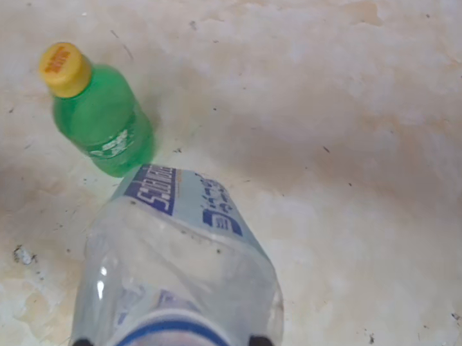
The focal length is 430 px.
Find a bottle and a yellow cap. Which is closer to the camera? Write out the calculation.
Bottle: pixel (101, 121), depth ≈ 31.4 cm
Yellow cap: pixel (63, 64), depth ≈ 27.6 cm
Comparison: 27.6 < 31.4
Closer: yellow cap
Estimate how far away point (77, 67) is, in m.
0.276
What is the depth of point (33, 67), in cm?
47.6
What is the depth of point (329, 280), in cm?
35.0
